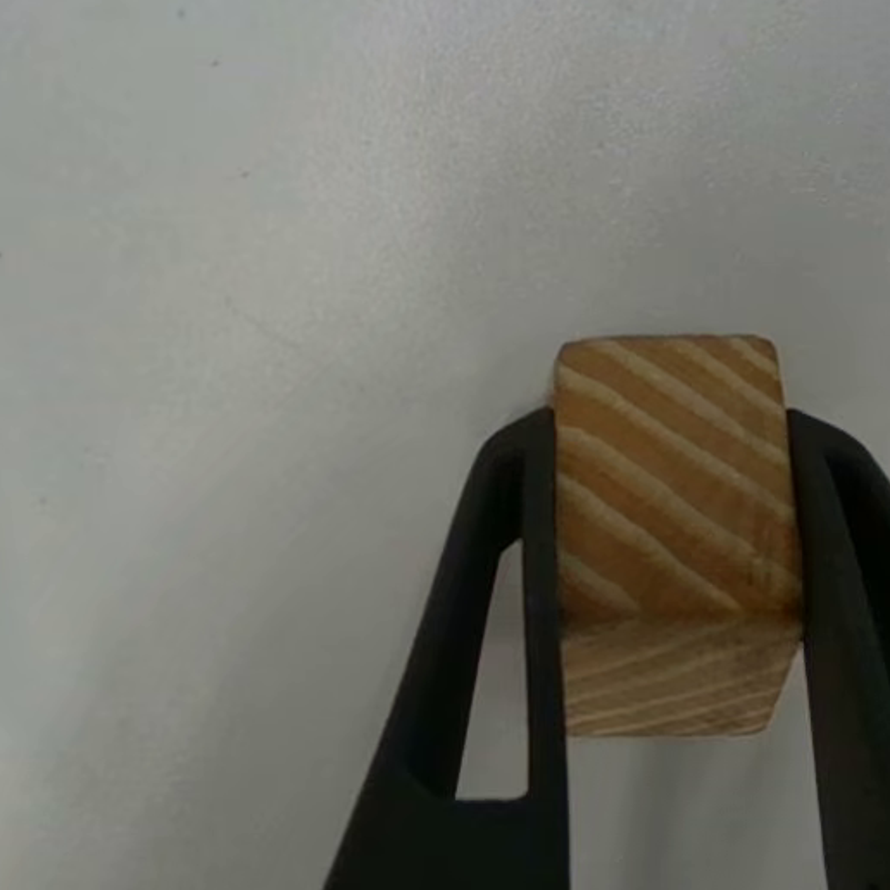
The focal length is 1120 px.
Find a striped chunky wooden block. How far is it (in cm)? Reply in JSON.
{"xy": [670, 411], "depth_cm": 11.5}
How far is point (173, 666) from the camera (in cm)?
13.5
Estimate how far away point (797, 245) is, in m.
0.13
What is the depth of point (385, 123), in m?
0.12
